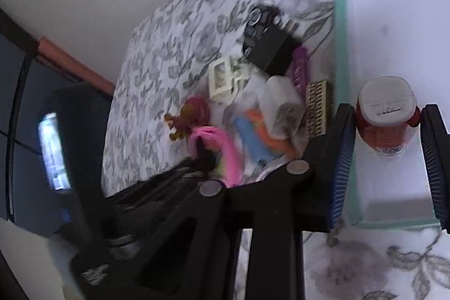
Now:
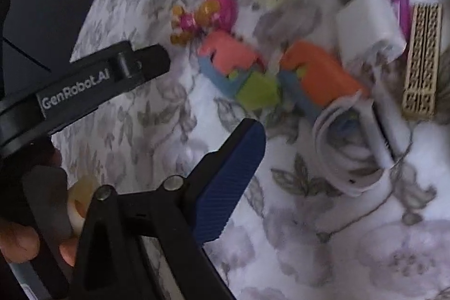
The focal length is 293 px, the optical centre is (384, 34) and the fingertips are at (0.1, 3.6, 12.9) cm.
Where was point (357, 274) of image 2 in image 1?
[309, 285]
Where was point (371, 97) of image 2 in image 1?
[295, 156]
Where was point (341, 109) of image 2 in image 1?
[274, 167]
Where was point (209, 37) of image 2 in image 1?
[194, 132]
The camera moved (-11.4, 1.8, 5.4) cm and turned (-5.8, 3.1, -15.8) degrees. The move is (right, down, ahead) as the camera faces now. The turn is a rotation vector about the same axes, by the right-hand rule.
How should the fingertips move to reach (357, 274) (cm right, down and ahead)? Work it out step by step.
Same point in image 1: (309, 285)
Lens distortion: too large to triangulate
Depth ~ 14.2 cm
Right of the camera ~ -1.8 cm
Down from the camera ~ 15.6 cm
From the fingertips = (right, down, depth) - fingertips = (-1.8, 15.6, 14.2) - (0.1, 3.6, 12.9) = (-1.9, 12.0, 1.3) cm
Between the fingers? no
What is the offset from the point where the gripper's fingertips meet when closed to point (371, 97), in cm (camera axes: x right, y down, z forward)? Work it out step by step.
Same point in image 1: (295, 156)
Lens distortion: too large to triangulate
Depth ~ 20.0 cm
Right of the camera = (x - centre x) * depth / focal length = (371 - 384) * 20.0 / 293 = -0.9 cm
Down from the camera = (y - centre y) * depth / focal length = (97 - 34) * 20.0 / 293 = 4.3 cm
From the fingertips = (right, down, depth) - fingertips = (-0.9, 4.3, 20.0) - (0.1, 3.6, 12.9) = (-1.0, 0.7, 7.1) cm
Between the fingers? no
